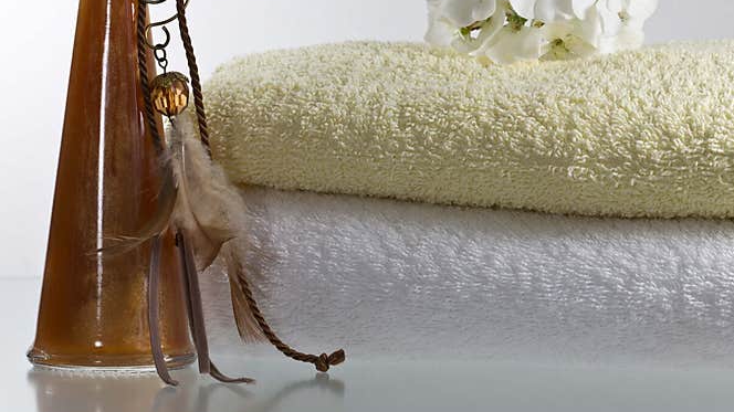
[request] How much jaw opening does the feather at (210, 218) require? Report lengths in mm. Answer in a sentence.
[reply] The true width of the feather at (210, 218) is 25 millimeters.
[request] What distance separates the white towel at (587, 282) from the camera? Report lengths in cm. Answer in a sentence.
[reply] The white towel at (587, 282) lies at roughly 71.8 centimeters from the camera.
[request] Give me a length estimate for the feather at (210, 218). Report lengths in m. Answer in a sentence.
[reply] The longest visible dimension of the feather at (210, 218) is 0.087 meters.
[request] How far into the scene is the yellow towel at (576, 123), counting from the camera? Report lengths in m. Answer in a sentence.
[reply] Measured from the camera, the yellow towel at (576, 123) is 0.706 meters away.
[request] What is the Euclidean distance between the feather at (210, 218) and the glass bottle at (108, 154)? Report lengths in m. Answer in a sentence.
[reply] Between the feather at (210, 218) and the glass bottle at (108, 154), the distance is 0.044 meters.
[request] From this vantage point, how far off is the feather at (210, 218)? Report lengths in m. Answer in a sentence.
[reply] From the viewpoint of this photo, the feather at (210, 218) is 0.726 meters away.
